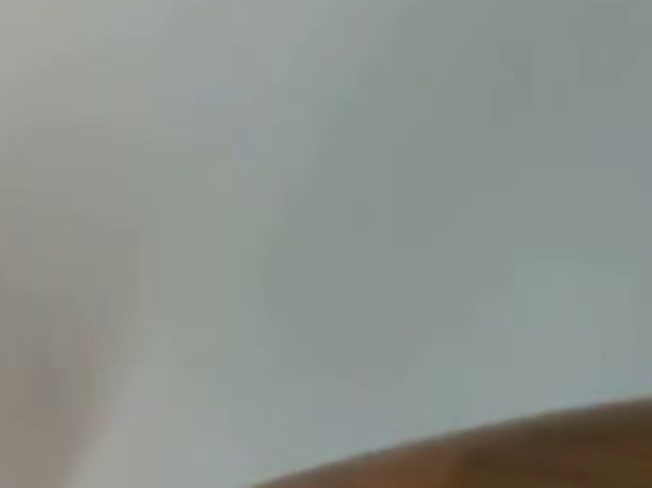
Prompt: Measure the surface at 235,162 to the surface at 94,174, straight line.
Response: approx. 4.1 cm

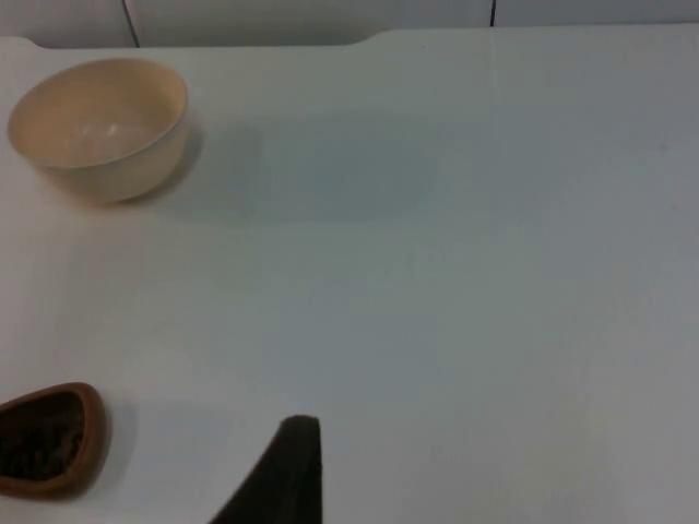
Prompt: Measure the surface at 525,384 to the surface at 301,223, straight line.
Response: approx. 22.4 cm

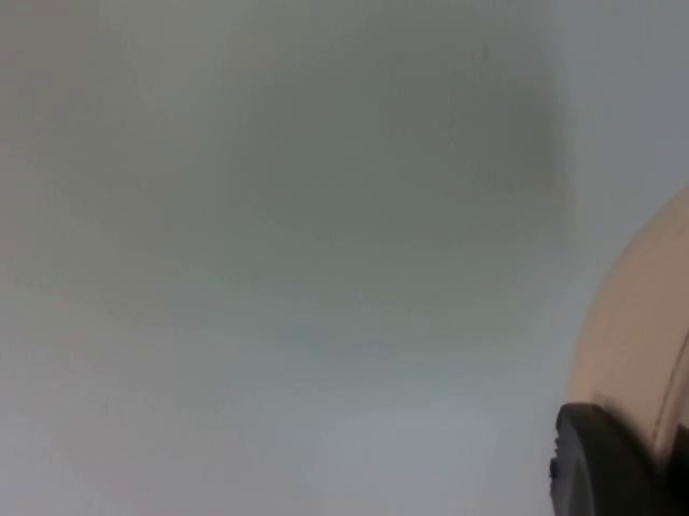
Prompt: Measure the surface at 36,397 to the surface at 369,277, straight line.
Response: approx. 13.8 cm

